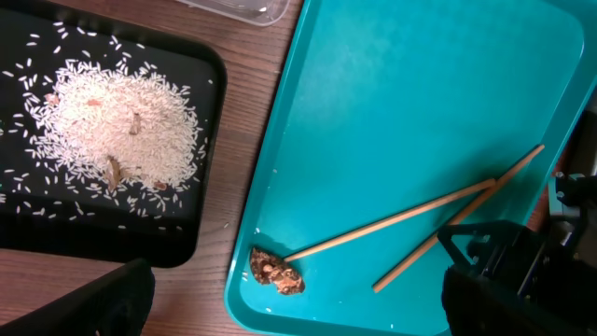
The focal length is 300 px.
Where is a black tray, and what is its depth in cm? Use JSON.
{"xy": [159, 241], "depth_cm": 28.4}
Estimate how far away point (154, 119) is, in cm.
25.8
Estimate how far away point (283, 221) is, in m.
0.304
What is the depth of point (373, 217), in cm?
31.9
